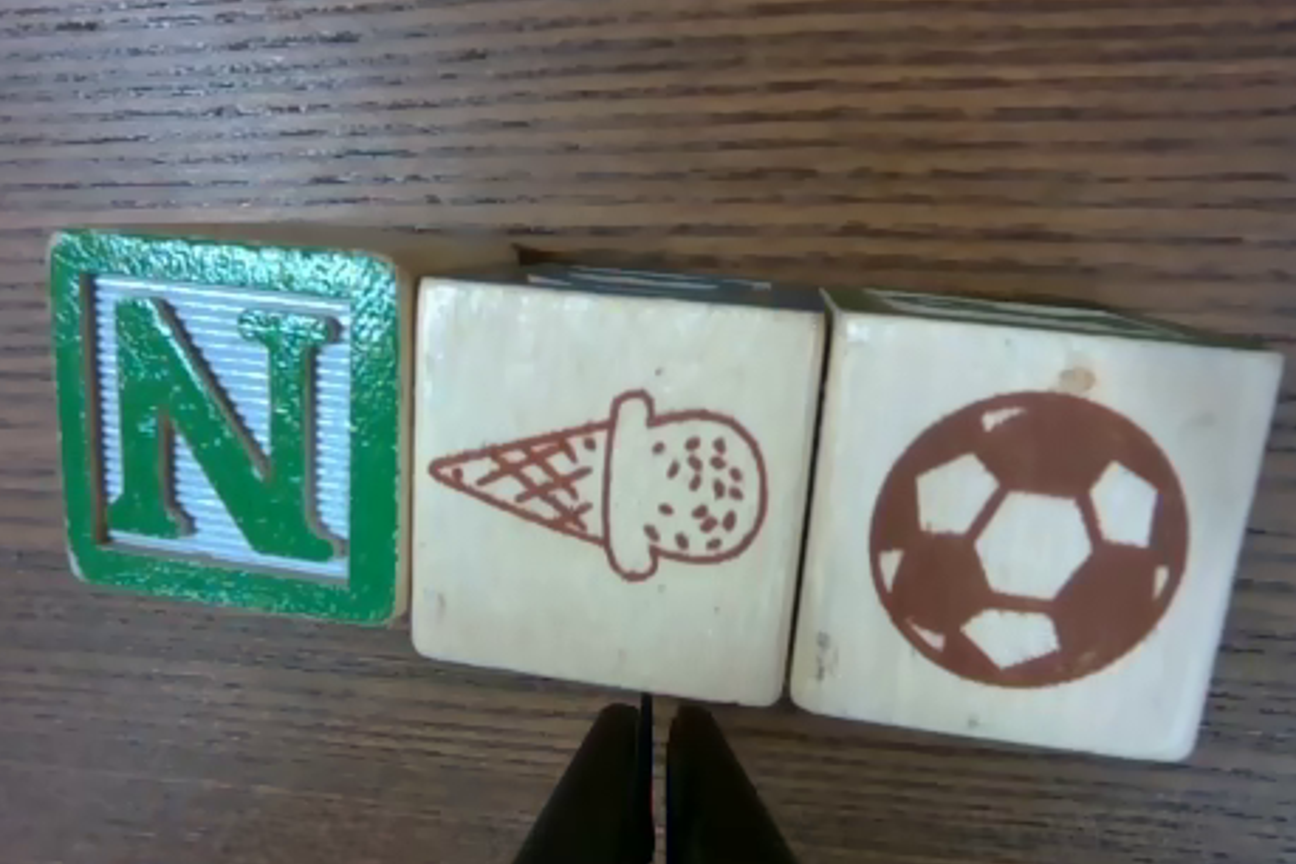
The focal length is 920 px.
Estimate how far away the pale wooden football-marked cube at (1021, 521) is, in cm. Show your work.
Actual size ≈ 2.9 cm
Endpoints: (814, 496), (1237, 549)
Size in the image = √((1237 − 814)² + (549 − 496)²) = 426 px
Distance from the camera = focal length × actual size / size in the image = 920 × 2.9 / 426 = 6.3 cm
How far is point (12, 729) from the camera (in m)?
0.120
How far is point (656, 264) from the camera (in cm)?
9.4
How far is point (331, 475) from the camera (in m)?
0.071
